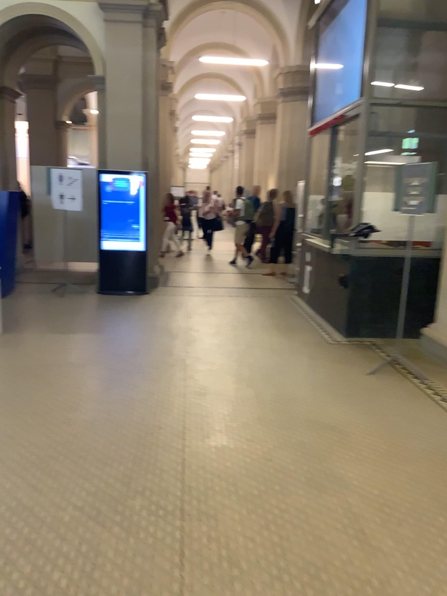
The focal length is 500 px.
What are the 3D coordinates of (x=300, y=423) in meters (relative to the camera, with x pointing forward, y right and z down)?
(3.32, 0.52, 0.88)

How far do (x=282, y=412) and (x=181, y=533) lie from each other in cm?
144

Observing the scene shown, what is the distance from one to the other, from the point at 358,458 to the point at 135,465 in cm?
128

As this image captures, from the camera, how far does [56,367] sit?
4164 millimetres

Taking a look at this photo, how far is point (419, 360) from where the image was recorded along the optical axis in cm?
461

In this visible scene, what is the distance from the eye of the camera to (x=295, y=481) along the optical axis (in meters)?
2.64

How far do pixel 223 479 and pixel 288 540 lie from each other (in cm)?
53

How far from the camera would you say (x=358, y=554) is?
2.12 m

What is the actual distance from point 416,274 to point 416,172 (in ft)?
3.10

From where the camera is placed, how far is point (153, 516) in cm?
231

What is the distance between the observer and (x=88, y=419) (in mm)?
3266

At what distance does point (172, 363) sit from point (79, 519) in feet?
7.16

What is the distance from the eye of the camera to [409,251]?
13.9 feet

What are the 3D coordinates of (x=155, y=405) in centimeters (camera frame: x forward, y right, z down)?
(352, -47, 80)

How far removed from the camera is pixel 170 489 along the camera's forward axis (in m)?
2.53

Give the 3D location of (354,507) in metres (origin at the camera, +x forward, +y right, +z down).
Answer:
(2.43, 0.64, 1.06)

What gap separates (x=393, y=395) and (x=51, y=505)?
102 inches

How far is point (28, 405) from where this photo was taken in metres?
3.44
